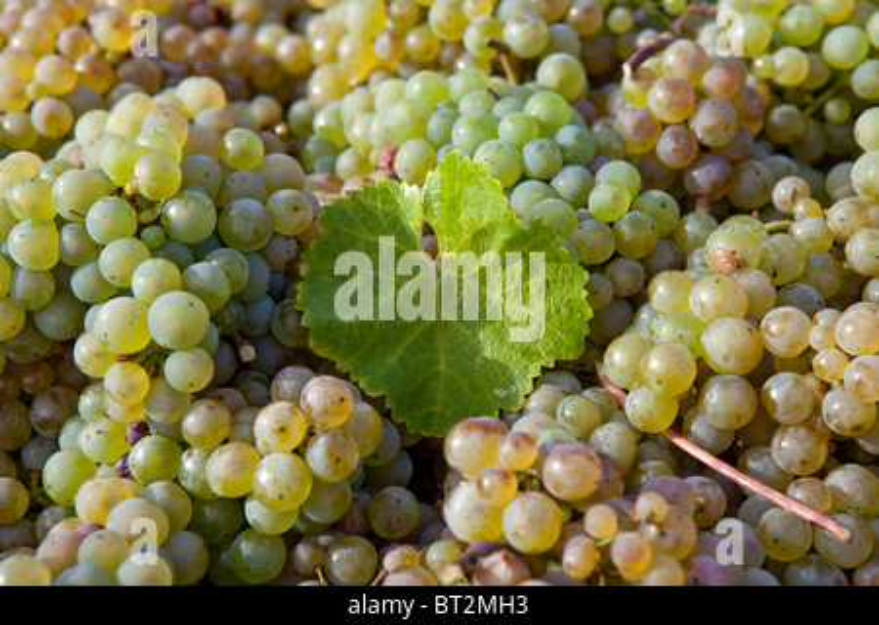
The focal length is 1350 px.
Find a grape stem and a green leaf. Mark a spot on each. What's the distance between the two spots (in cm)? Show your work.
Grape stem: at (737, 473), depth ≈ 30.6 cm
Green leaf: at (465, 305), depth ≈ 34.0 cm
Gap in the image plane ≈ 7.2 cm
Depth gap = 34.0 - 30.6 = 3.4 cm
Total distance = sqrt(gap in the image plane^2 + depth gap^2) = sqrt(7.2^2 + 3.4^2) = 8.0 cm
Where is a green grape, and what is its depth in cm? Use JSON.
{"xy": [178, 321], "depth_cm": 30.6}
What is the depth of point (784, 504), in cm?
29.8
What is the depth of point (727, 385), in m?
0.311
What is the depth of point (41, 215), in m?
0.323
